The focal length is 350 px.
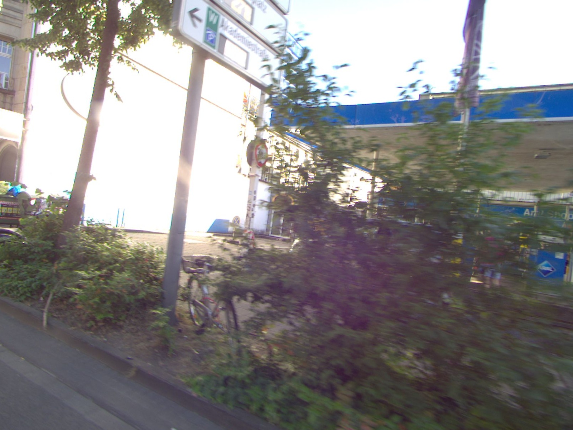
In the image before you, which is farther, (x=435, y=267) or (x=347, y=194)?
(x=347, y=194)

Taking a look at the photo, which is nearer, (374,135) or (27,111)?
(374,135)

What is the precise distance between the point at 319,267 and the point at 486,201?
1.45 meters

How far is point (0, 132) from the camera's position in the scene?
40.8 ft

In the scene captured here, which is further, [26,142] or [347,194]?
[26,142]

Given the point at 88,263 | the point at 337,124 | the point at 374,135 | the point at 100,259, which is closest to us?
the point at 374,135

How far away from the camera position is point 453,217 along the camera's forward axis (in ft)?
8.72

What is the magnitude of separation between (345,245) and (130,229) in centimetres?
1584

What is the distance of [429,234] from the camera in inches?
108

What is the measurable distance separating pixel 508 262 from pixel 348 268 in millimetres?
1056

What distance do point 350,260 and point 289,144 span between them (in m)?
1.13

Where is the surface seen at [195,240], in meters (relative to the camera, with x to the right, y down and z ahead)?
(-4.33, 1.19, 16.64)

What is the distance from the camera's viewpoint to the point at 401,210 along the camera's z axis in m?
2.66

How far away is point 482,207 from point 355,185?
992 mm

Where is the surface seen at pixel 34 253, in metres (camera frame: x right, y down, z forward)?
(-3.66, 0.54, 4.96)

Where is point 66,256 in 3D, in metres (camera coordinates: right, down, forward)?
(-3.14, 0.56, 4.89)

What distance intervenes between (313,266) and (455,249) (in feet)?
3.38

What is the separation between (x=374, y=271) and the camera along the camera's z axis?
3202mm

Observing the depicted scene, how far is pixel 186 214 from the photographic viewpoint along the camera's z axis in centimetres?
418

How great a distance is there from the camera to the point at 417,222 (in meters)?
2.62

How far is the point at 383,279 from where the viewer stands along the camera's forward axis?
280cm

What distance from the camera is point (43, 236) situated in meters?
5.35

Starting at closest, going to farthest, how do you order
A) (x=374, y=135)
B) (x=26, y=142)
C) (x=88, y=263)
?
1. (x=374, y=135)
2. (x=88, y=263)
3. (x=26, y=142)
